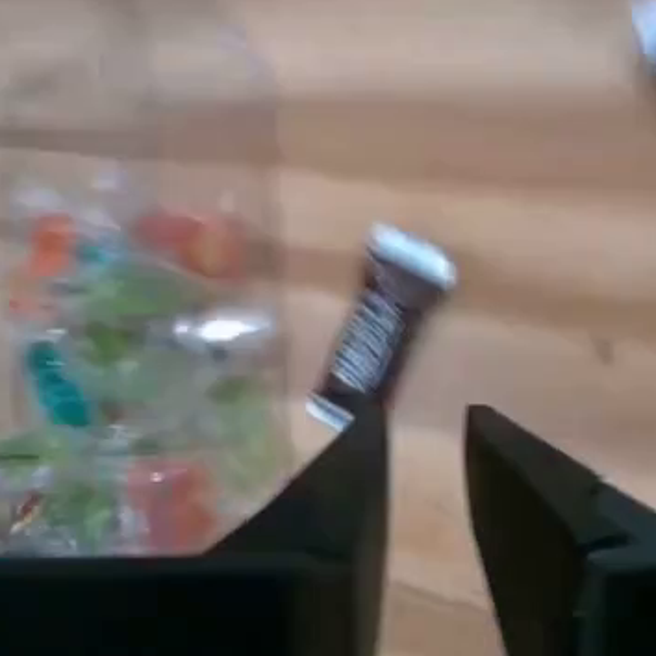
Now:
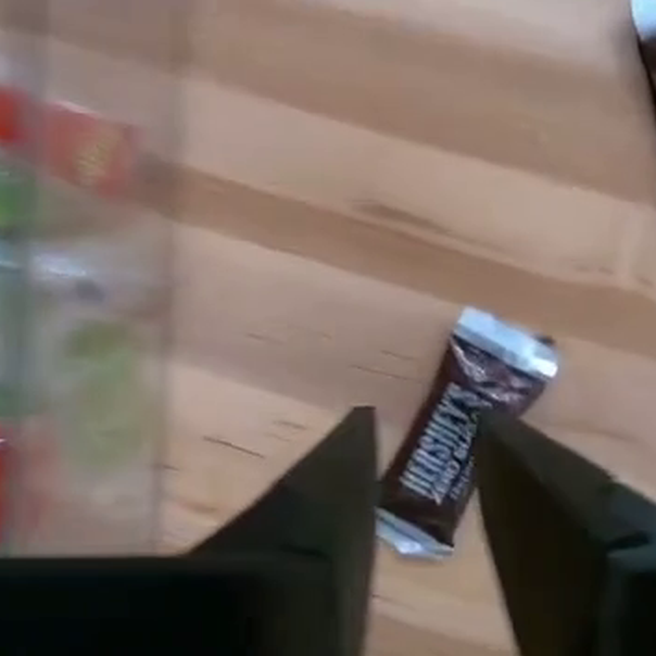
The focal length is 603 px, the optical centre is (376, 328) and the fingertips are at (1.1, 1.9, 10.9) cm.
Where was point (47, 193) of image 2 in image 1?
[183, 284]
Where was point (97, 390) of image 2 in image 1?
[236, 428]
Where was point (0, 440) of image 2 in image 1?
[172, 471]
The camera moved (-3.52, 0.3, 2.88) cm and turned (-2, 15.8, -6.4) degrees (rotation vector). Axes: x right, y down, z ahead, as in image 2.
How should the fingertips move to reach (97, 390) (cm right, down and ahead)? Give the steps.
Match in image 1: (236, 428)
Lens distortion: small
Corrected for the turn = (236, 428) rotated by (2, -15.8, 6.4) degrees = (34, 389)
Parallax in x = 34 - 97 = -63 px
Pixels from centre = 34 - 376 = -342 px
Depth = (focal length · move right - pixels from centre · move ahead) / parallax = (603 · (-3.52) - (-342) · 2.88) / (-63) = (-2122.56 - (-984.96)) / (-63) = -1137.6 / (-63) = 18.1 cm
Right of the camera = (x - centre x) · depth / focal length = (97 - 376) · 18.1 / 603 = -8.4 cm
Down from the camera = (y - centre y) · depth / focal length = (390 - 328) · 18.1 / 603 = 1.9 cm
From the fingertips = (right, down, depth) - fingertips = (-8.4, 1.9, 18.1) - (1.1, 1.9, 10.9) = (-9.5, 0.0, 7.2) cm
Between the fingers? no
